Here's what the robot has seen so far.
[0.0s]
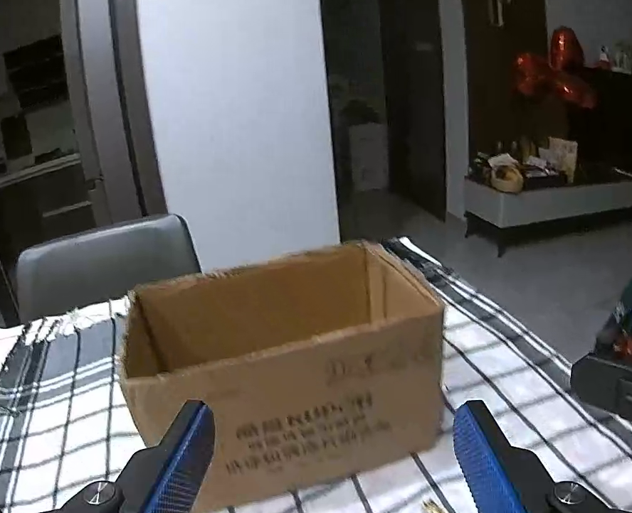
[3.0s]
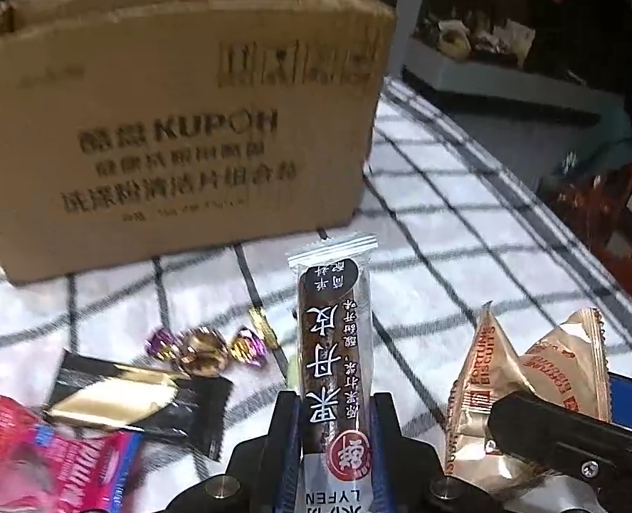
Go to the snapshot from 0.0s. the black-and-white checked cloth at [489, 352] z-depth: 18.7 inches
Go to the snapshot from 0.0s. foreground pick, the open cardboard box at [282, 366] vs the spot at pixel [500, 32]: the open cardboard box at [282, 366]
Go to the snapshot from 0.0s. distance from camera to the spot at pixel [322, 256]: 16.2 inches
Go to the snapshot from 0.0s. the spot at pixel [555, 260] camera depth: 88.7 inches
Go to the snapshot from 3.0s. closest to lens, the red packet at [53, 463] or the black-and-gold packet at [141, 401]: the red packet
